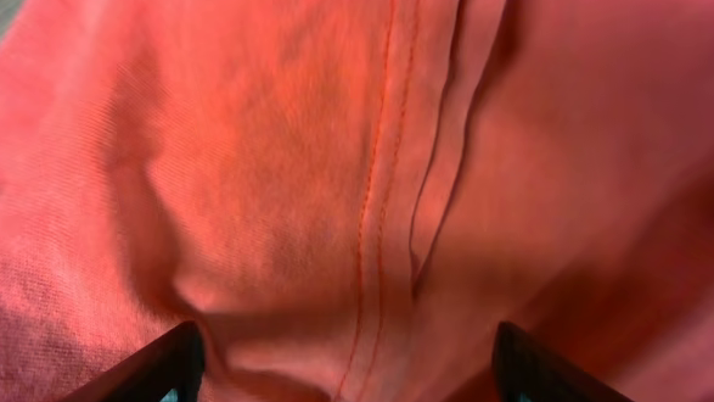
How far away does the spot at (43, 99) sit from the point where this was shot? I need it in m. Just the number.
0.11
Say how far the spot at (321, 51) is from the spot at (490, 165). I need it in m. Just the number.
0.05
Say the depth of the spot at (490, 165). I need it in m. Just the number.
0.11
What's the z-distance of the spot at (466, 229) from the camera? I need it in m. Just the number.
0.11
